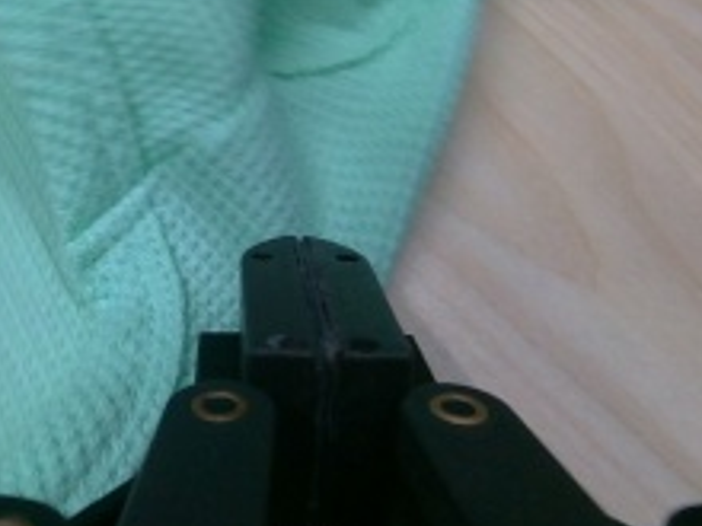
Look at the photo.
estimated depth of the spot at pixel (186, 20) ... 9 centimetres.
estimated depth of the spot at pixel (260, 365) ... 7 centimetres.
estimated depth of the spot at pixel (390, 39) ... 12 centimetres.
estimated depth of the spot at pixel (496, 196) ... 13 centimetres.
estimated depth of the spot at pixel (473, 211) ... 13 centimetres.
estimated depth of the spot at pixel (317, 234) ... 10 centimetres.
